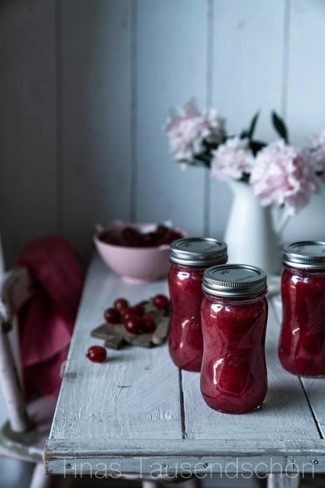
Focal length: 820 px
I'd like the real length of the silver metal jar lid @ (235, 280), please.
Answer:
About 0.07 metres.
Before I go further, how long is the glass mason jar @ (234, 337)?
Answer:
About 0.17 metres.
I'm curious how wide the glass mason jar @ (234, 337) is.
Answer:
About 0.07 metres.
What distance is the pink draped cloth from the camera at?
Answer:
About 1.35 metres.
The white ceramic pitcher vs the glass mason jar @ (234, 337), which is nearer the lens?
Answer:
The glass mason jar.
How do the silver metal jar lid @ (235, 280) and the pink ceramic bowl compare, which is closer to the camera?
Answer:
The silver metal jar lid.
